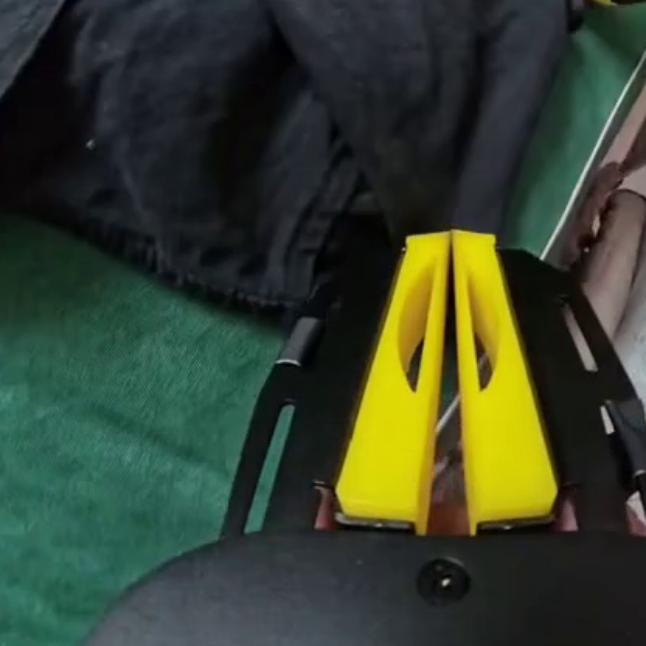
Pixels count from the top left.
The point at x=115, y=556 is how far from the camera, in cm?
19.7 centimeters.
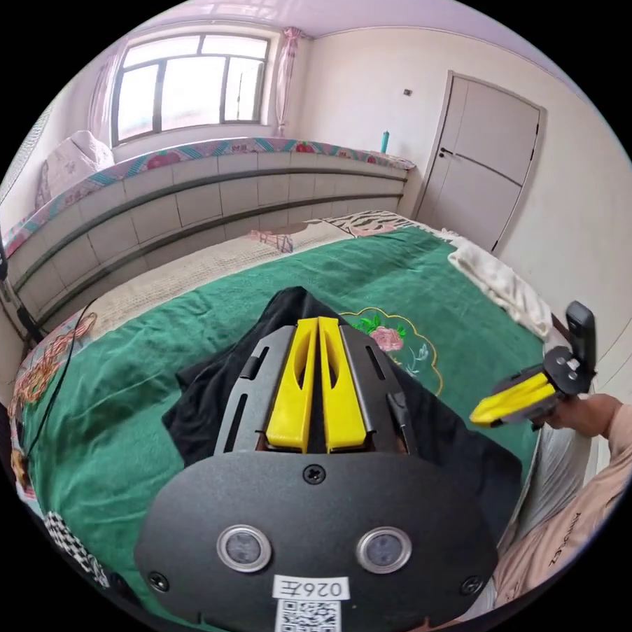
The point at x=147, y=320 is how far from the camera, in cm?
37.9 centimeters.
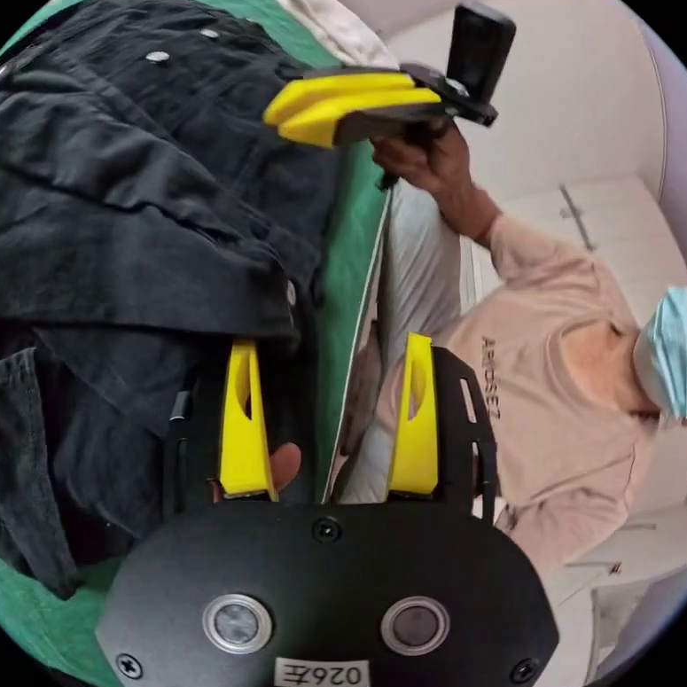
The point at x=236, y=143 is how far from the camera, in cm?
19.8 centimeters.
